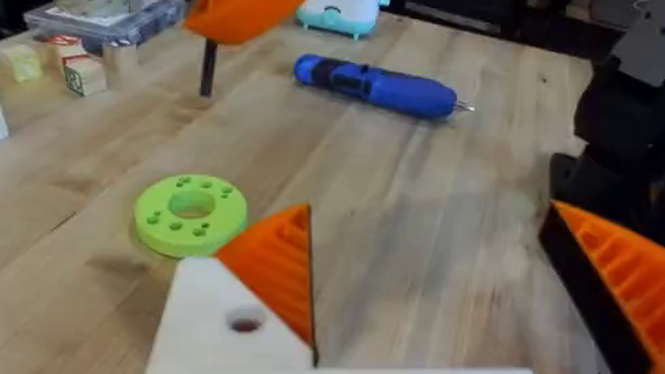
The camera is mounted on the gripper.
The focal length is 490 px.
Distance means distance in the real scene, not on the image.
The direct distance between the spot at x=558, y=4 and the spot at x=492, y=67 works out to 123.5 cm.
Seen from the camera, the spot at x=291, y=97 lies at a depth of 61.5 cm.
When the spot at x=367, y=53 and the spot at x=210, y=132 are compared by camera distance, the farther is the spot at x=367, y=53.
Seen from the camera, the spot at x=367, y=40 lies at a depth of 80.9 cm.
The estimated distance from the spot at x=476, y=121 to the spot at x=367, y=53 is 22.2 cm.
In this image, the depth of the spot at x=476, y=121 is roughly 62.9 cm.
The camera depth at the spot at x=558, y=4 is 179.9 cm.
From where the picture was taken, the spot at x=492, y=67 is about 78.9 cm away.
